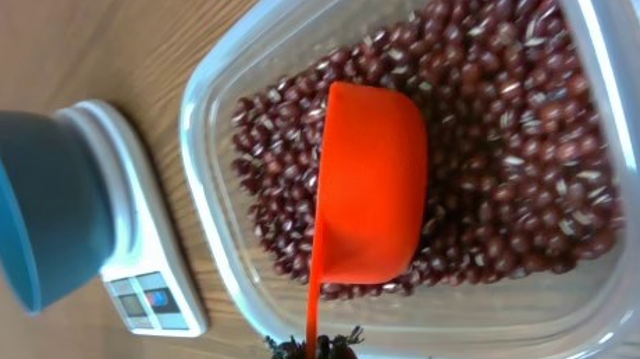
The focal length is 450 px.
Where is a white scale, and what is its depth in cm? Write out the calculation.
Pixel: (144, 273)
Endpoints: (83, 102), (167, 335)
Apparent size = √((167 - 83)² + (335 - 102)²) = 248 px
Actual size ≈ 21.4 cm
Depth = focal length × actual size / apparent size = 450 × 21.4 / 248 = 38.8 cm
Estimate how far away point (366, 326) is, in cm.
15.0
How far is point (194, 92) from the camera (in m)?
0.17
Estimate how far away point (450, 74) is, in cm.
13.6
